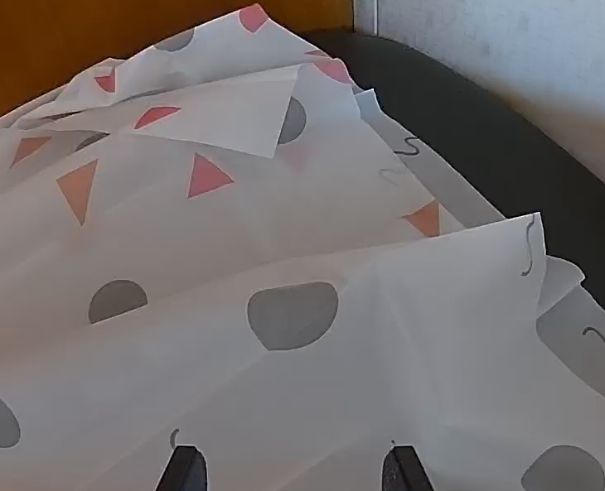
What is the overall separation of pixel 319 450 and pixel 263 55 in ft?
0.726

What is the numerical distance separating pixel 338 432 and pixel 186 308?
0.237ft

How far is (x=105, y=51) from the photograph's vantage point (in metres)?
0.352

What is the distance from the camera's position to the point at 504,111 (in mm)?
334

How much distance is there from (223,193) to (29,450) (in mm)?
161

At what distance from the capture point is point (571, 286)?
0.228 meters

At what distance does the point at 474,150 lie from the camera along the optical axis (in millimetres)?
302

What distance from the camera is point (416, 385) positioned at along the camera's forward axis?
0.164 meters

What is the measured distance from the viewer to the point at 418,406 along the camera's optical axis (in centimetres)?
16.5

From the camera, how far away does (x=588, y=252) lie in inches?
9.77

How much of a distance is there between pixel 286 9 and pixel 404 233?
0.268m

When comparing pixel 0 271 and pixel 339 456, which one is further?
pixel 0 271

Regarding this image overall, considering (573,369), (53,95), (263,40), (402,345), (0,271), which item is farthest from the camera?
(53,95)

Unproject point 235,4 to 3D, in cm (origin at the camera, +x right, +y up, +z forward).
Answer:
(-5.3, 20.2, 38.9)

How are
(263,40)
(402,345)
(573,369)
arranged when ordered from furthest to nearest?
(263,40) > (573,369) > (402,345)

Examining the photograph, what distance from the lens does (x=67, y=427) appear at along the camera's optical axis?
0.176 meters

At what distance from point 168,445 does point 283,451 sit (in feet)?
0.145

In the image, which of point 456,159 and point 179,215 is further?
point 456,159

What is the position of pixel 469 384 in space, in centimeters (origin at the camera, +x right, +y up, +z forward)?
(5.7, -4.6, 16.1)

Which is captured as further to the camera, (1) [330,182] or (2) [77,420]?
(1) [330,182]

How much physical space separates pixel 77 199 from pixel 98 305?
6.4 cm

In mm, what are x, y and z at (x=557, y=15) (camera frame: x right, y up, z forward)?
(165, 157, 281)

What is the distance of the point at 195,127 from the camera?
0.900ft
